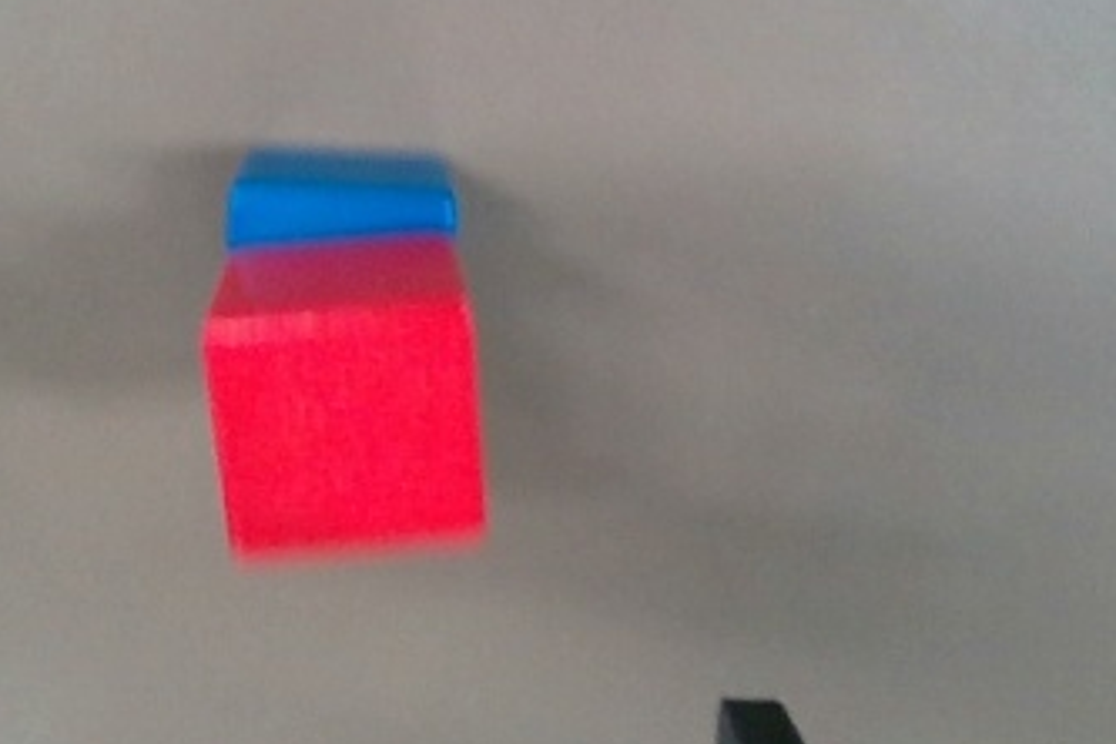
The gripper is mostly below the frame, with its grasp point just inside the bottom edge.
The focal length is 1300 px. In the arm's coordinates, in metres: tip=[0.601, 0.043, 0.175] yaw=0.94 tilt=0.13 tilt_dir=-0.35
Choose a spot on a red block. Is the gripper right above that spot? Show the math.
Red block: at (340, 346)
Where the gripper would land: (355, 489)
Error right in the image ~ -0.002 m
Error up in the image ~ 0.027 m
Image right, in the arm's axes = (cos(yaw), sin(yaw)) = (cos(0.94), sin(0.94)) = (0.590, 0.808)
Image up, in the arm's axes = (-sin(yaw), cos(yaw)) = (-0.808, 0.590)
Move = error right * image right + error up * image up = -0.002 * (0.590, 0.808) + 0.027 * (-0.808, 0.590) = (-0.023, 0.014) m
New position = tip + move = (0.601, 0.043) + (-0.023, 0.014) = (0.578, 0.057) m
Length of the move = sqrt((-0.023)**2 + 0.014**2) = 0.027 m
Lined up (within 0.02 m)? 0.027 >= 0.02, so no
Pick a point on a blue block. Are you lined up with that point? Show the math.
Blue block: at (296, 196)
Where the gripper would land: (355, 489)
Error right in the image ~ -0.012 m
Error up in the image ~ 0.043 m
Image right, in the arm's axes = (cos(yaw), sin(yaw)) = (cos(0.94), sin(0.94)) = (0.590, 0.808)
Image up, in the arm's axes = (-sin(yaw), cos(yaw)) = (-0.808, 0.590)
Move = error right * image right + error up * image up = -0.012 * (0.590, 0.808) + 0.043 * (-0.808, 0.590) = (-0.042, 0.016) m
New position = tip + move = (0.601, 0.043) + (-0.042, 0.016) = (0.559, 0.059) m
Length of the move = sqrt((-0.042)**2 + 0.016**2) = 0.045 m
Lined up (within 0.02 m)? 0.045 >= 0.02, so no
